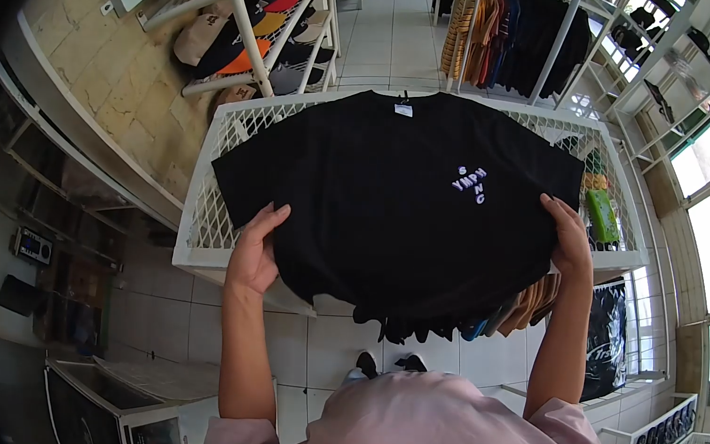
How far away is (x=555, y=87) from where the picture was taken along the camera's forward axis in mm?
1500

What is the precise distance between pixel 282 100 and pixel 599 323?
3.861 ft

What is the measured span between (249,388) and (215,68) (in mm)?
740

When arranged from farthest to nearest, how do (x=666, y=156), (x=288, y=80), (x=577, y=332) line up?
(x=666, y=156) > (x=288, y=80) > (x=577, y=332)

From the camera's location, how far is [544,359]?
12.79 inches

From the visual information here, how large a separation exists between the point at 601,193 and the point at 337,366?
1.382 m

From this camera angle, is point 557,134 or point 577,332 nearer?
point 577,332

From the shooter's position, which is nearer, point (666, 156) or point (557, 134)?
point (557, 134)

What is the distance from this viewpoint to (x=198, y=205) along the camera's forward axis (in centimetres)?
52.2

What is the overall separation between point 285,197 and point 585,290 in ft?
1.620

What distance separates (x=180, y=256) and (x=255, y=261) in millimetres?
234

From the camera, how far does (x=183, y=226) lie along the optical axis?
504mm

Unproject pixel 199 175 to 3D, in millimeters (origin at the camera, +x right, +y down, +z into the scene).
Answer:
(-332, -101, 546)

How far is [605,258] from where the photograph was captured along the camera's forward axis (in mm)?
412

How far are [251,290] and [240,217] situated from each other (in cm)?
16.7

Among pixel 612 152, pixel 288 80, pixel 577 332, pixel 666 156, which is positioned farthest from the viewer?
pixel 666 156

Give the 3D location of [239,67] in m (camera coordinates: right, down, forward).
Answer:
(-0.325, -0.412, 0.657)

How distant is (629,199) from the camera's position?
433 mm

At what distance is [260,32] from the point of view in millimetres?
727

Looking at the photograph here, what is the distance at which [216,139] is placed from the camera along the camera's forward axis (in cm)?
57.8

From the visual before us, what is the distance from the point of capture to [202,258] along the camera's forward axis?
47.3cm

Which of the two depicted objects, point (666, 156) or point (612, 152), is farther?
point (666, 156)

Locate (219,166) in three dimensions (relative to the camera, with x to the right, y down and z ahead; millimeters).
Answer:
(-281, -116, 545)
